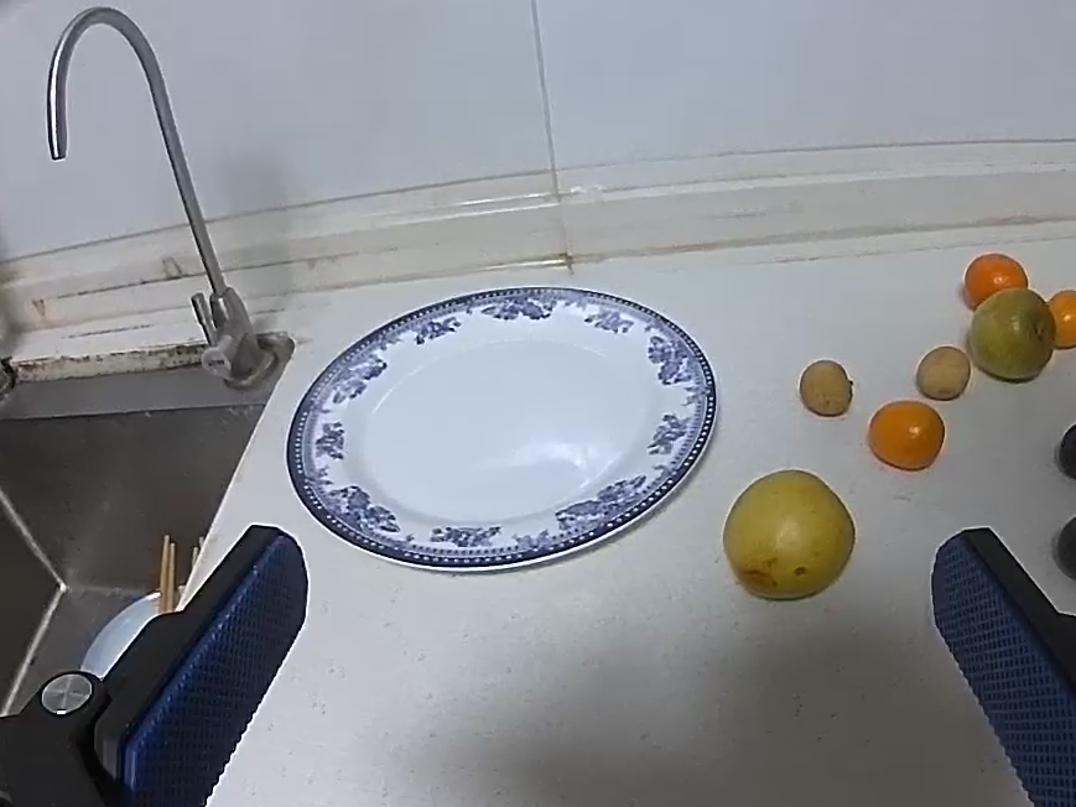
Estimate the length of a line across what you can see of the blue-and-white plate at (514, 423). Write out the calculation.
Physical span ≈ 21.4 cm
Opposite edges: (290, 465), (713, 390)
Span in pixels = sqrt((713 - 290)^2 + (465 - 390)^2) = 430 px
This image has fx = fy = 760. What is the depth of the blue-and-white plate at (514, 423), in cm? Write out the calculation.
Distance from the camera = focal length * physical span / span in pixels = 760 * 21.4 / 430 = 37.8 cm
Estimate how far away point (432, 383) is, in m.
0.413
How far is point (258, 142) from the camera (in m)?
0.483
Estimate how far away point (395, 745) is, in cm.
23.1
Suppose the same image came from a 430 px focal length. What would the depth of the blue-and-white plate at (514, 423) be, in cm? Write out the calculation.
Distance from the camera = focal length * physical span / span in pixels = 430 * 21.4 / 430 = 21.4 cm
